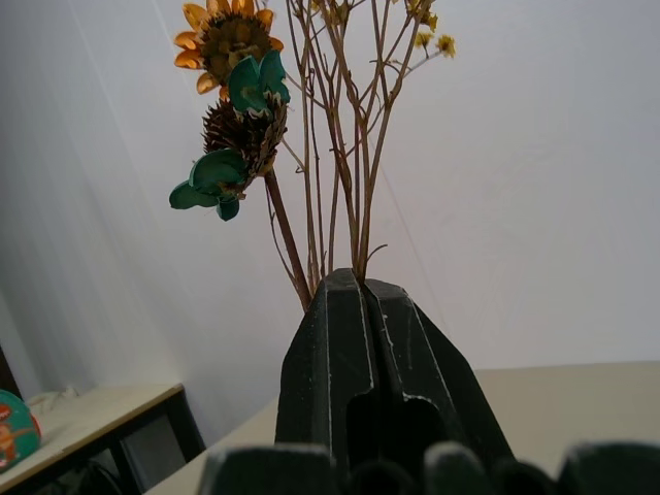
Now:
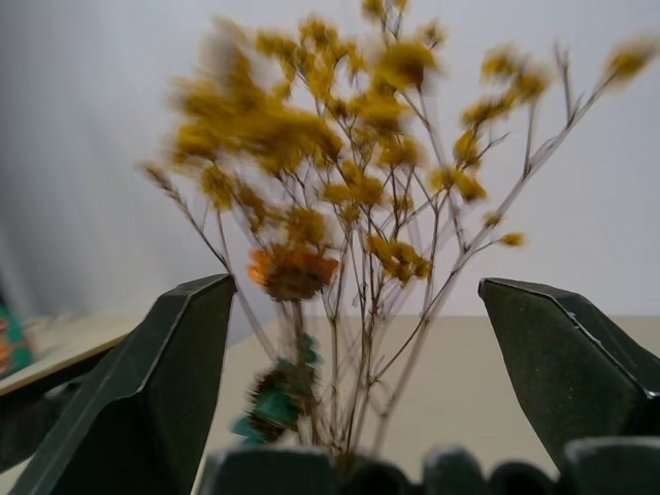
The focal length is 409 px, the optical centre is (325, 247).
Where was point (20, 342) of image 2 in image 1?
[23, 429]
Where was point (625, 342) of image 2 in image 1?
on the gripper
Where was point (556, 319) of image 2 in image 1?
on the gripper
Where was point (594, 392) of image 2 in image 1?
on the gripper
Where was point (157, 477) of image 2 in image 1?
on the gripper
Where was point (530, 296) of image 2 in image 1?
on the gripper
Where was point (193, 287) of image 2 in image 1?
on the gripper
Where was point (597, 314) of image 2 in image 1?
on the gripper
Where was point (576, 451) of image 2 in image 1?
on the gripper
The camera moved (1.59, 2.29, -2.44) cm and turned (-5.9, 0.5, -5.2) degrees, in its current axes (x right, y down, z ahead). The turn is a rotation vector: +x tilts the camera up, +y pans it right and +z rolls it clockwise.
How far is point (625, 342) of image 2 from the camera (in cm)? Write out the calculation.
Same point in image 1: it moves with the camera, so can't triangulate
Depth ≈ 6.6 cm
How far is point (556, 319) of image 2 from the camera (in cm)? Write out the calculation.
Same point in image 1: it moves with the camera, so can't triangulate
Depth ≈ 7.5 cm
